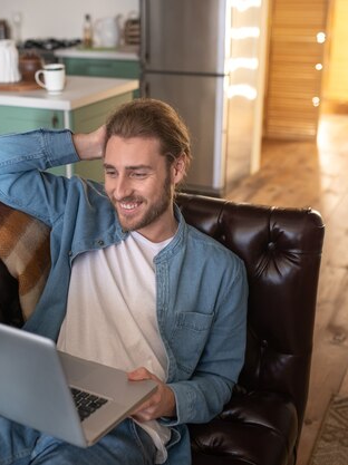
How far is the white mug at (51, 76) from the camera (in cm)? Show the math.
Edges: (34, 78), (65, 78)
Physical size ≈ 14.3 cm
Size in pixels = 65 - 34 = 31 px
Focal length ≈ 690 px
Distance from the camera = focal length · physical size / size in pixels = 690 · 14.3 / 31 = 318.3 cm
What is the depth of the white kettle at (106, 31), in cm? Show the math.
Edges: (107, 16), (107, 48)
Physical size ≈ 23.4 cm
Size in pixels = 48 - 16 = 32 px
Distance from the camera = focal length · physical size / size in pixels = 690 · 23.4 / 32 = 504.6 cm
